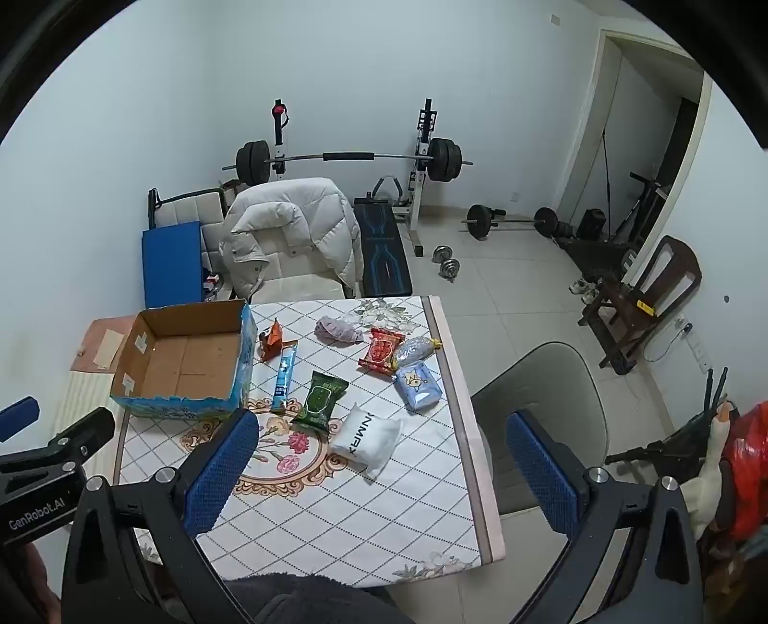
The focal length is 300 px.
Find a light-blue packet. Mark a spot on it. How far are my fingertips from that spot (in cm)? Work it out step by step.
Where the fingertips would meet: at (384, 407), depth ≈ 12.9 cm
Light-blue packet: at (414, 380), depth ≈ 58.6 cm
Ahead = object depth - fingertip depth = 58.6 - 12.9 = 45.7 cm
Right of the fingertips ≈ 6.5 cm
Down from the fingertips ≈ 7.3 cm
Straight-line distance = √(ahead² + right² + down²) = √(45.7² + 6.5² + 7.3²) = 46.7 cm
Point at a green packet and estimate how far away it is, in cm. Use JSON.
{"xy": [326, 389], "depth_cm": 55.9}
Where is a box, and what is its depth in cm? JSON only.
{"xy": [185, 363], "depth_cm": 58.9}
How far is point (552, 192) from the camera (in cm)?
225.0
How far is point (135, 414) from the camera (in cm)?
47.4
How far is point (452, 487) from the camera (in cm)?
47.5
